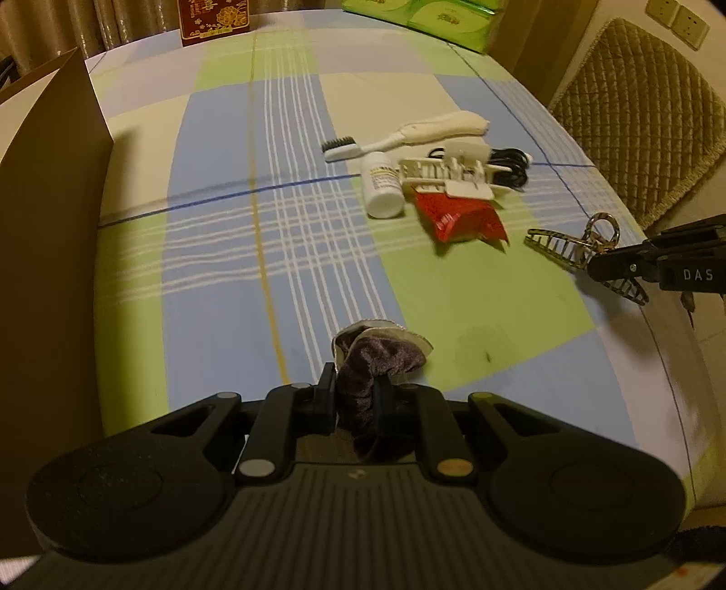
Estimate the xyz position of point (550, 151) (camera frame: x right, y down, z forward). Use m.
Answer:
(0.215, -0.154, 0.312)

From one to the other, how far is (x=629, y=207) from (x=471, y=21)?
54.1cm

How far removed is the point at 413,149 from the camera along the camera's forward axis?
0.278m

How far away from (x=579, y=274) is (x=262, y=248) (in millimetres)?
244

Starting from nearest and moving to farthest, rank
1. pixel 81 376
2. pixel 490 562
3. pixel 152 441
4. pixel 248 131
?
1. pixel 490 562
2. pixel 152 441
3. pixel 81 376
4. pixel 248 131

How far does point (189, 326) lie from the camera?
0.598 ft

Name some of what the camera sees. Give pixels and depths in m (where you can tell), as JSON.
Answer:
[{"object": "white plastic clip", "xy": [448, 177], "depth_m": 0.221}, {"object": "dark purple velvet scrunchie", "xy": [376, 358]}, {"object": "brown cardboard box", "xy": [41, 218]}, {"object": "red gift box", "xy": [213, 17], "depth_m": 0.335}, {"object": "white bottle", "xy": [384, 191], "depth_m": 0.217}, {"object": "red packet", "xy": [458, 218], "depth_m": 0.211}]

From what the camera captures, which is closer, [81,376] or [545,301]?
[81,376]

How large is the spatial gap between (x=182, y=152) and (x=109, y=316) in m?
0.155

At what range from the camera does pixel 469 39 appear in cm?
39.9

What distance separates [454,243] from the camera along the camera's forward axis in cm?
23.2

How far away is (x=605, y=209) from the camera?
0.281 m

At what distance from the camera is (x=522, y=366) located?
0.632ft

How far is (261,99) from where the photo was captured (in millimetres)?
294

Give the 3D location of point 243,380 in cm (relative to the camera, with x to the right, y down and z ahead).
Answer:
(-6.2, 5.0, 17.2)

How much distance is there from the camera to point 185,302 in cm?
18.9

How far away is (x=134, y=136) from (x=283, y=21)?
34.2cm

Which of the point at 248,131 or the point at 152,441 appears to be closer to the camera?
the point at 152,441
